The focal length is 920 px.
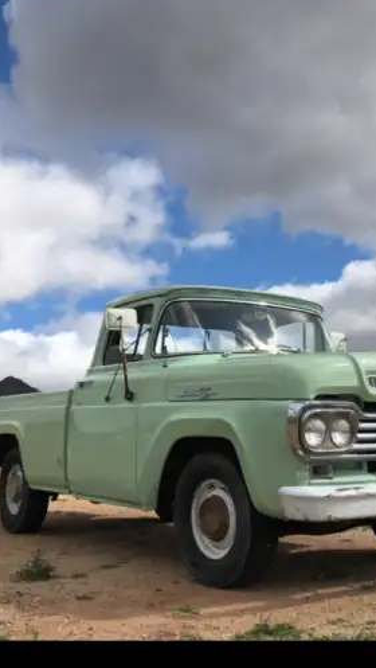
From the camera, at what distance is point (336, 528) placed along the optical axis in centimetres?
517

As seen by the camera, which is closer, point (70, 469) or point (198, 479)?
point (198, 479)

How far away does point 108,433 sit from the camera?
6484 millimetres

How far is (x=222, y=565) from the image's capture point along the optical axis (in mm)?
5289

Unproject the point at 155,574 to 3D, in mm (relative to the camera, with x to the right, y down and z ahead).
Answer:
(-207, 1540, 5994)

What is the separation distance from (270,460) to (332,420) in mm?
383

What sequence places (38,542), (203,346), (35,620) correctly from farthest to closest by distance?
(38,542) > (203,346) > (35,620)

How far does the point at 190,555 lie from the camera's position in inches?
217

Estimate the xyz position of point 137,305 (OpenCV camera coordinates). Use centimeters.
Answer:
(-36, -20, 672)

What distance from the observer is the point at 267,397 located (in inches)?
194

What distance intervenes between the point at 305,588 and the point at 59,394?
9.18 ft

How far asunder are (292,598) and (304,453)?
3.19 feet

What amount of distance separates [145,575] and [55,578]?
0.59 metres

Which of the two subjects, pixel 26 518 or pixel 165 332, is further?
pixel 26 518

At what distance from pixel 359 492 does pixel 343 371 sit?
0.68m

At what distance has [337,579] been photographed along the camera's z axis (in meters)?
5.77

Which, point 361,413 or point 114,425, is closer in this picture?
point 361,413

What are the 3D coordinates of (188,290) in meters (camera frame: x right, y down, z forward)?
(0.01, -0.30, 6.46)

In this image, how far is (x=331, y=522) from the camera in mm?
4893

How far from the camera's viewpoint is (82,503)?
11462 millimetres

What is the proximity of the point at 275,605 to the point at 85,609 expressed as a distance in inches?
40.4

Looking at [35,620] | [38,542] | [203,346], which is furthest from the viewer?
[38,542]

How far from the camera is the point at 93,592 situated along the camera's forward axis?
18.2 feet
